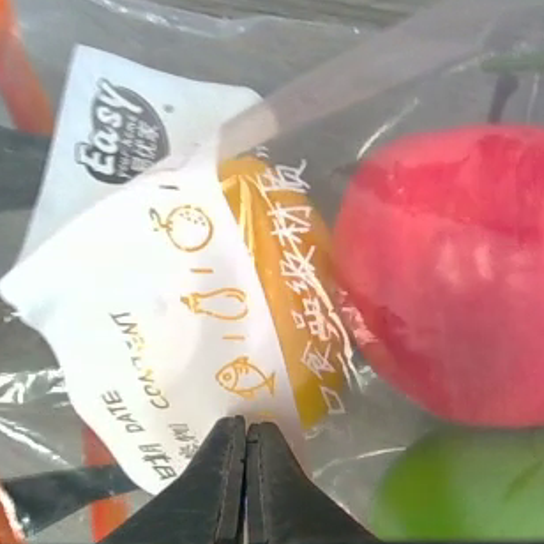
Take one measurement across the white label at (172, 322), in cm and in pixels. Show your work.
Actual size ~ 4.8 cm
Endpoints: (59, 360), (261, 293)
Apparent size = sqrt((261 - 59)**2 + (360 - 293)**2) = 213 px
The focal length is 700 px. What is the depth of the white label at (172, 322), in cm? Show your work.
Depth = focal length * actual size / apparent size = 700 * 4.8 / 213 = 15.8 cm
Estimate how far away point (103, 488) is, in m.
0.165
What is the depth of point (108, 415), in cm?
15.6
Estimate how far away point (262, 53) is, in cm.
22.9
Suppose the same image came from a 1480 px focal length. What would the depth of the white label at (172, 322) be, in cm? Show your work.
Depth = focal length * actual size / apparent size = 1480 * 4.8 / 213 = 33.4 cm
